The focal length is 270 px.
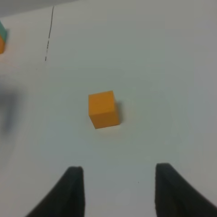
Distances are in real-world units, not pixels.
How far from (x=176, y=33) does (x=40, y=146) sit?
331 mm

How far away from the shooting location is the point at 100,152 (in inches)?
16.16

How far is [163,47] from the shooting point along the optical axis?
0.515 meters

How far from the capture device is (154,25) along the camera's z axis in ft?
1.836

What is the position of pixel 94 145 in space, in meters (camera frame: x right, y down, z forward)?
(-0.022, 0.058, 0.420)

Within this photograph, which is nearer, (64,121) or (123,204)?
(123,204)

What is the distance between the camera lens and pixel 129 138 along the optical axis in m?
0.414

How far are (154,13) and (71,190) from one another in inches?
21.75

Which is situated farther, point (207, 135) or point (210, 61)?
point (210, 61)

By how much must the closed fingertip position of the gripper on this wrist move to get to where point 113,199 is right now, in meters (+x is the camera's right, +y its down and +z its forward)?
(0.003, 0.089, 0.244)

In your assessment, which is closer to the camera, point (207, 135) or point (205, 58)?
point (207, 135)

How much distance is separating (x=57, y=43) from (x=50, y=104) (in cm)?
17.0

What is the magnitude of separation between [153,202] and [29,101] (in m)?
0.293

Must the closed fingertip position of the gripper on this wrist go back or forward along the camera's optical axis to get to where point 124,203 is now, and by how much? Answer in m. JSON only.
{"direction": "forward", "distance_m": 0.238}

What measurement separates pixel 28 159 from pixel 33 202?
7.1 centimetres

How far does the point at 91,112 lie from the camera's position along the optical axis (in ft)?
1.348

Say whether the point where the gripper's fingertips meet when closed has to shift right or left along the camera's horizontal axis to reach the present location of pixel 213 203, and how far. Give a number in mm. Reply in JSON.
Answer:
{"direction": "right", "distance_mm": 124}

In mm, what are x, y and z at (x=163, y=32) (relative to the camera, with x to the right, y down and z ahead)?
(108, -150, 541)

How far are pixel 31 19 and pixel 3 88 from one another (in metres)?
0.224

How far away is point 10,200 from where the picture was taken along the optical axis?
395 mm

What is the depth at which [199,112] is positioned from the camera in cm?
41.3

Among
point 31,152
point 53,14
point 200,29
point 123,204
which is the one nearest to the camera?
point 123,204

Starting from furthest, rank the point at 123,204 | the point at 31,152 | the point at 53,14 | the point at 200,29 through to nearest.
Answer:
the point at 53,14
the point at 200,29
the point at 31,152
the point at 123,204

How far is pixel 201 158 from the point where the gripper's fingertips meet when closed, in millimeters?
281

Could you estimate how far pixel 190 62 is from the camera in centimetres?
47.8

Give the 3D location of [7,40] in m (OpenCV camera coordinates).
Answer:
(-0.237, -0.161, 0.647)

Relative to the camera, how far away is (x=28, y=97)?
517mm
